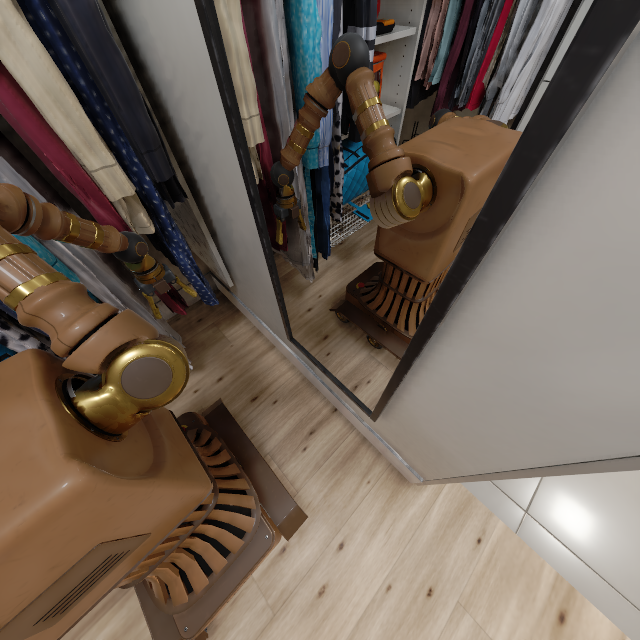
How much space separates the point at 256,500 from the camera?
75.7 cm

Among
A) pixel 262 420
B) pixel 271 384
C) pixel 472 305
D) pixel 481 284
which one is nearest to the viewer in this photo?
pixel 481 284

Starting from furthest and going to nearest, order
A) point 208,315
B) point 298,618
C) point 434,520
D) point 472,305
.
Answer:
point 208,315 → point 434,520 → point 298,618 → point 472,305

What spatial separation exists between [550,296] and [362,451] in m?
0.953

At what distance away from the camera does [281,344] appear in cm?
115.3

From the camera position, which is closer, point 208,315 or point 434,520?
point 434,520

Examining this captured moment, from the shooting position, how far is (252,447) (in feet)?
2.984

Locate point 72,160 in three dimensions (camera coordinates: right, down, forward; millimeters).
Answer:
(-478, -308, 484)

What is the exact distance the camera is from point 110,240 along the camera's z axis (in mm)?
518

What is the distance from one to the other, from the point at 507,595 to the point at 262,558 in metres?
0.765

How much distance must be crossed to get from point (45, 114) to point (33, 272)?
30.3 cm

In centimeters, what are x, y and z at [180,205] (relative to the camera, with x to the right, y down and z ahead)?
(-49.8, -40.8, 89.4)

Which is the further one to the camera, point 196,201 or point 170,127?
point 196,201

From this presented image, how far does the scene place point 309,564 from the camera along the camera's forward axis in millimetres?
826

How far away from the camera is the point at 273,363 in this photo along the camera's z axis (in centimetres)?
123.8

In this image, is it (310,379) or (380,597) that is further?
(310,379)

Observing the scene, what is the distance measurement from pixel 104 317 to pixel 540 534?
137.0cm

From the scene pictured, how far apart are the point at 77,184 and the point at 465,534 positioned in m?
1.463

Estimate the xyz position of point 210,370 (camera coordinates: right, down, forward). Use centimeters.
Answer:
(-53.6, 24.7, 122.8)

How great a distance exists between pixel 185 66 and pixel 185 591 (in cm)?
116.2

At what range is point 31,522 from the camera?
23.4 centimetres

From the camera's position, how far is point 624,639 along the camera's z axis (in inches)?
28.23

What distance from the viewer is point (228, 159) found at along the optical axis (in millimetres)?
516
